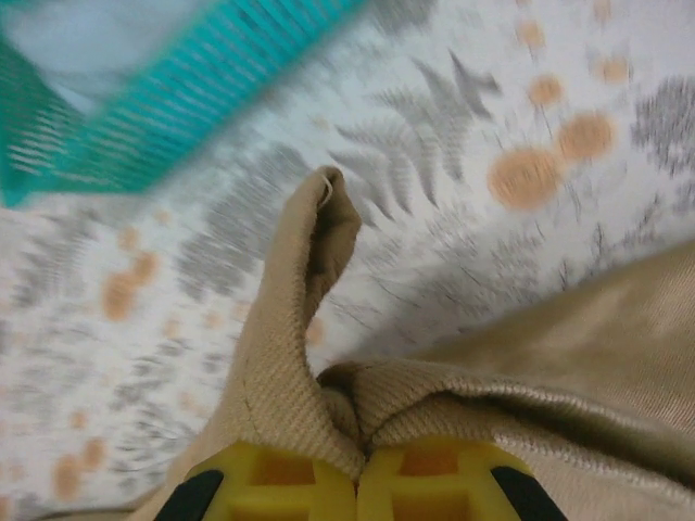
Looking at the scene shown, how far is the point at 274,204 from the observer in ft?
1.108

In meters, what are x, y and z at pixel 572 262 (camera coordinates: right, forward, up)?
(0.128, 0.243, -0.001)

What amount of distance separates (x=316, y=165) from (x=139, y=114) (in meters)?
0.130

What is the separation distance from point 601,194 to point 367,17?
0.218 meters

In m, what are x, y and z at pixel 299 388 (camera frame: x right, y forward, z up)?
(-0.009, 0.074, -0.022)

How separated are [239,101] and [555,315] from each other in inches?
11.48

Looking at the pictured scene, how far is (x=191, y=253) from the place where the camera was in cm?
36.6

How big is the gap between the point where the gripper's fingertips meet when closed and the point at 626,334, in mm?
177

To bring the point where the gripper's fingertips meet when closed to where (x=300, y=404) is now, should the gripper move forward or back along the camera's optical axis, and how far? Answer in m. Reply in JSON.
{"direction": "back", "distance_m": 0.021}

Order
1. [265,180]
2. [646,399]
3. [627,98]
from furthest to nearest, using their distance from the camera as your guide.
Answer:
[265,180], [627,98], [646,399]

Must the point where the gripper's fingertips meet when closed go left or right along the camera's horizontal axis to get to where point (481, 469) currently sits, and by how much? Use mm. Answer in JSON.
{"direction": "right", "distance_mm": 18}

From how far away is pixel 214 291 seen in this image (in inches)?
13.75

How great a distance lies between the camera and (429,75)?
0.299 metres

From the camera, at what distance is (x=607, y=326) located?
0.212 metres

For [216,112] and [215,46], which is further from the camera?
[216,112]

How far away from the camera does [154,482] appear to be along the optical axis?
0.344 m

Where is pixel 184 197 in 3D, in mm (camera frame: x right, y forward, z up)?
(-150, 382, 57)

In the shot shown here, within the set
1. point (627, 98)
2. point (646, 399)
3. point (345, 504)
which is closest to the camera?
point (345, 504)

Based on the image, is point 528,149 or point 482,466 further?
point 528,149

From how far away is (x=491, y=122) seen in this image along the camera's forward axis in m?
0.276

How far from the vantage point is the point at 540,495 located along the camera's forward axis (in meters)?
0.056

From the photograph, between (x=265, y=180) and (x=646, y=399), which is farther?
(x=265, y=180)

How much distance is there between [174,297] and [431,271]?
22.6cm

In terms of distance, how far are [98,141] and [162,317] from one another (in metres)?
0.153

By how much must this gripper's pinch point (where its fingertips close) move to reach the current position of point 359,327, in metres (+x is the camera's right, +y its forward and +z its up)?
(0.005, 0.198, -0.010)

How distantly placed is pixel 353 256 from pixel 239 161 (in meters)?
0.140

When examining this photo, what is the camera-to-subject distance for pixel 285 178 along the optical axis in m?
0.337
